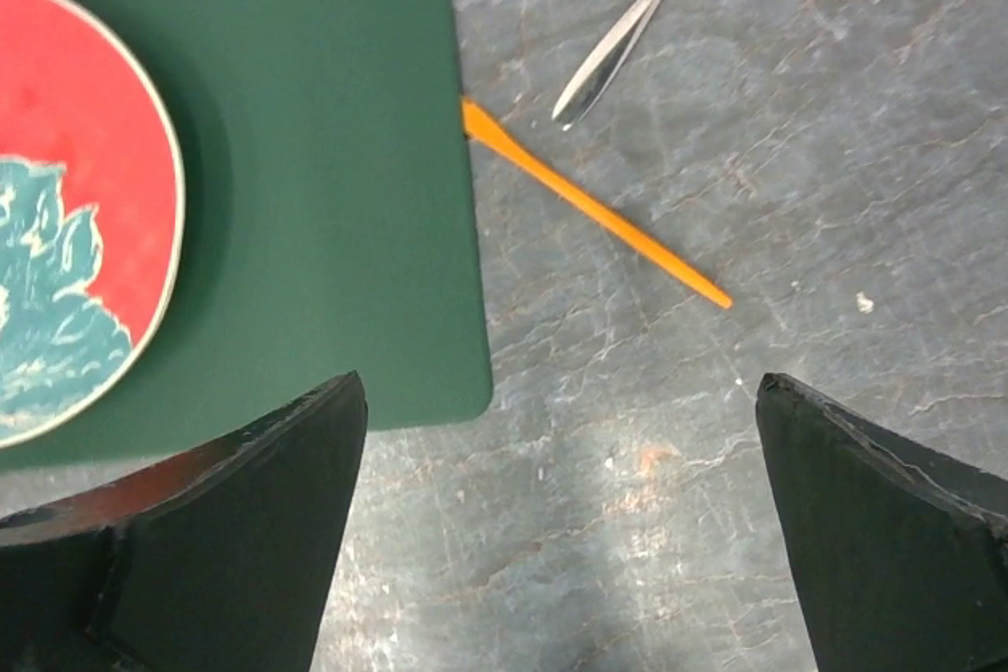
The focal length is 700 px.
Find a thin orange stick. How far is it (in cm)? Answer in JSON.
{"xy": [487, 132], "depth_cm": 33.0}
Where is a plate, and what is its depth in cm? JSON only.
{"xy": [32, 143], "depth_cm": 31.9}
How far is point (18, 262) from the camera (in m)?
0.32
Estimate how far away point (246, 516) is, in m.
0.09
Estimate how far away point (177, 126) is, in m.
0.33
